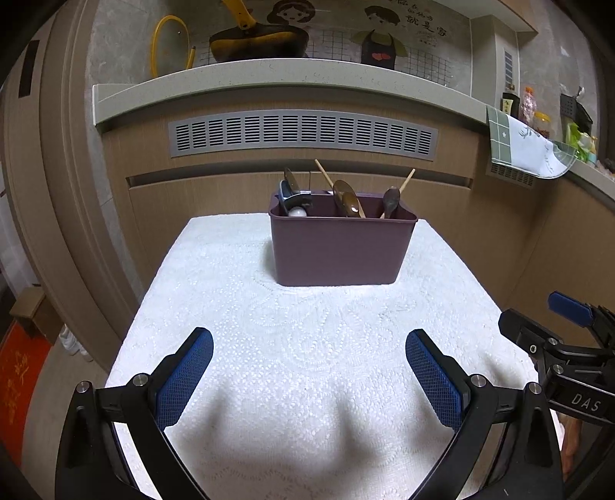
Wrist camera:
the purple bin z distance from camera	29.2 centimeters
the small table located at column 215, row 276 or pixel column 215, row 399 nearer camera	Pixel column 215, row 399
